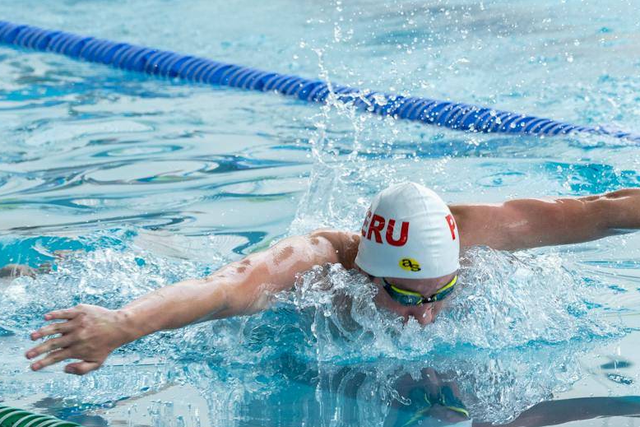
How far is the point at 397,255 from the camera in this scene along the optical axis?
809 cm

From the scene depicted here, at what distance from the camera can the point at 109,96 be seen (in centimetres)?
1399

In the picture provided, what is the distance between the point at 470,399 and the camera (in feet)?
25.5

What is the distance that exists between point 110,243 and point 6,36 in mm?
5817

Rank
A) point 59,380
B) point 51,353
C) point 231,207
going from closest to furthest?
point 51,353
point 59,380
point 231,207

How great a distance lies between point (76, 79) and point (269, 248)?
6.46 m

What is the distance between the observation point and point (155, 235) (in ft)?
33.7

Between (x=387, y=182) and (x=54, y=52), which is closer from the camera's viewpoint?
(x=387, y=182)

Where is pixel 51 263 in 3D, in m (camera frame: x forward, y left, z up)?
(9.48, 0.82, -0.15)

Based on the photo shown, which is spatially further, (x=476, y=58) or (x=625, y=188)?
(x=476, y=58)

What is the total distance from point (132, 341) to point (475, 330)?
1.38 metres

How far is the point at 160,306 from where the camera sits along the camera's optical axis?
23.5 ft

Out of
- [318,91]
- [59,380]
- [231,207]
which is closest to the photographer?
[59,380]

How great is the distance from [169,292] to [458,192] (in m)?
4.14

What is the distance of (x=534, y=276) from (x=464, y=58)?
5.79m

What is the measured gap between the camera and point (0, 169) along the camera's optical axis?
12.0 m

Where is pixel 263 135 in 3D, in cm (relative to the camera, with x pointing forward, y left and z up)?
(1271, 23, 32)

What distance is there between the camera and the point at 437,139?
1258 centimetres

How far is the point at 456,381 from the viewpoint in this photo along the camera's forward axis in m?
8.00

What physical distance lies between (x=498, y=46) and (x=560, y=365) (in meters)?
6.80

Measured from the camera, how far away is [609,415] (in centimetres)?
748

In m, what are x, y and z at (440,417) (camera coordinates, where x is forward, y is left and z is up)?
(7.58, -0.29, -0.50)

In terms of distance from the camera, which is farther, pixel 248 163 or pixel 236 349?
pixel 248 163
